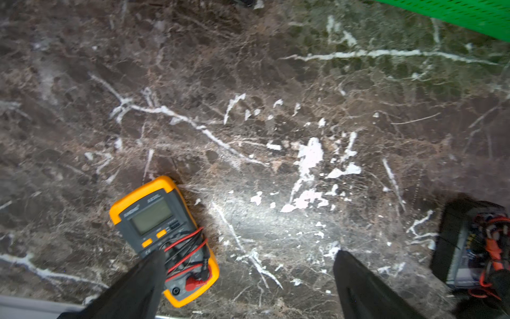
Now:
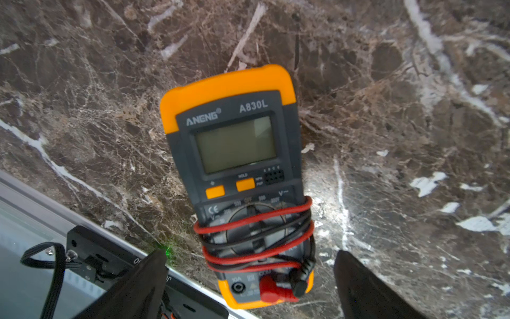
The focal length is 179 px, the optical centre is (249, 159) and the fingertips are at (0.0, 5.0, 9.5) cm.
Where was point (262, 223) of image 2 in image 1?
[175, 249]
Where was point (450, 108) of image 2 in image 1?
[246, 165]
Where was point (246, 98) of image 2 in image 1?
[150, 196]
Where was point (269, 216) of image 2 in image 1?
[177, 243]
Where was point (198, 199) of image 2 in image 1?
[139, 250]
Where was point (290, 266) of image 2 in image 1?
[200, 266]
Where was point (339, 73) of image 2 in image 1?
[195, 166]
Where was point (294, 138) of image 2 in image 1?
[177, 204]
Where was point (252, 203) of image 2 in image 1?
[167, 241]
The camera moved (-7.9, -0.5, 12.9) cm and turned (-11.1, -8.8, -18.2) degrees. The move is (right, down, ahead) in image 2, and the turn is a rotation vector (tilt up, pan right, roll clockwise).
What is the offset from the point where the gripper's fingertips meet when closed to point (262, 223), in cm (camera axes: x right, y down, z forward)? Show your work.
Match in image 1: (175, 249)
Lens distortion: small
With the camera's turn undone = (175, 249) rotated by (11.1, 8.8, 18.2) degrees = (192, 186)
Shift in x = 192 − 262 = -70 px
Pixels from centre = 192 − 249 = -57 px
Depth = (focal length × move right − pixels from centre × move ahead) ÷ shift = (179 × (-7.9) − (-57) × 12.9) ÷ (-70) = (-1414.1 − (-735.3)) ÷ (-70) = -678.8 ÷ (-70) = 9.7 cm
Right of the camera ≈ 0.7 cm
Down from the camera ≈ 3.2 cm
From the fingertips = (right, down, depth) − fingertips = (0.7, 3.2, 9.7) − (0.0, 5.0, 9.5) = (0.7, -1.8, 0.2) cm
Would closing now pinch that exact spot? maybe
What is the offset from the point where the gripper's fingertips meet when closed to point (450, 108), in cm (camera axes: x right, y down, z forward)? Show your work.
Match in image 1: (246, 165)
Lens distortion: small
With the camera's turn undone = (246, 165) rotated by (11.1, 8.8, 18.2) degrees = (277, 134)
Shift in x = 277 − 450 = -173 px
Pixels from centre = 277 − 249 = 28 px
Depth = (focal length × move right − pixels from centre × move ahead) ÷ shift = (179 × (-7.9) − 28 × 12.9) ÷ (-173) = (-1414.1 − 361.2) ÷ (-173) = -1775.3 ÷ (-173) = 10.3 cm
Right of the camera ≈ 11.6 cm
Down from the camera ≈ -2.7 cm
From the fingertips = (right, down, depth) − fingertips = (11.6, -2.7, 10.3) − (0.0, 5.0, 9.5) = (11.6, -7.7, 0.8) cm
Would closing now pinch that exact spot? no
